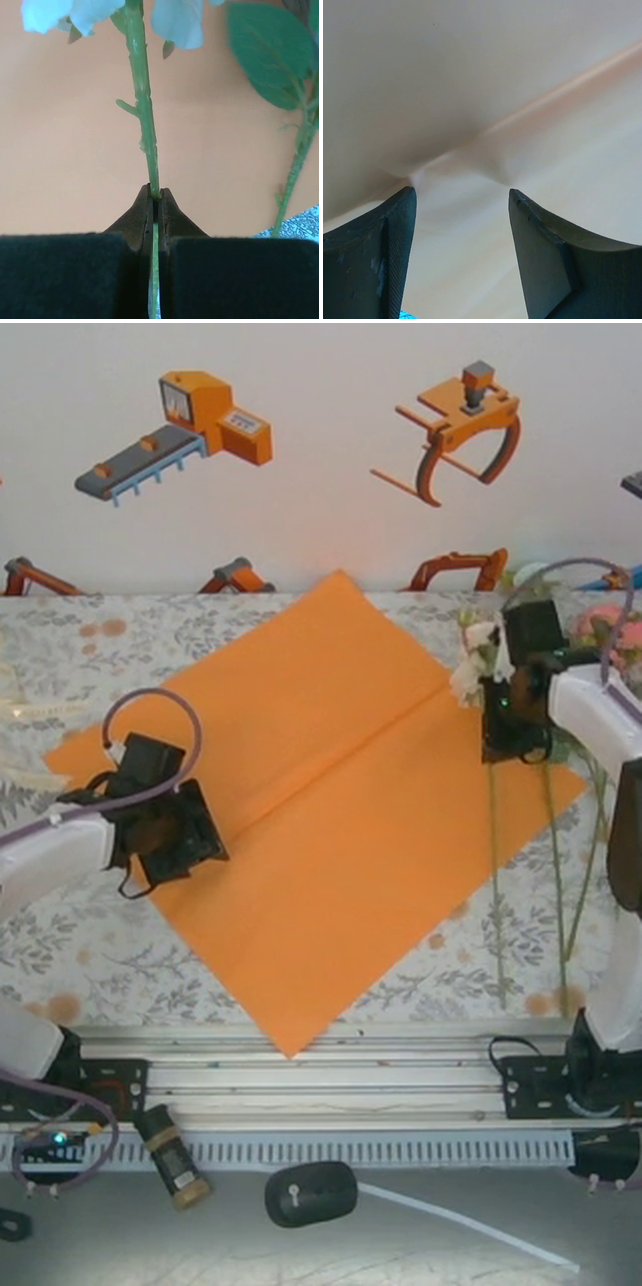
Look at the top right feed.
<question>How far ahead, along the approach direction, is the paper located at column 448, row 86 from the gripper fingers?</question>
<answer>1.3in</answer>
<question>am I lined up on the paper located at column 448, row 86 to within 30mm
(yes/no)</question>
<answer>no</answer>
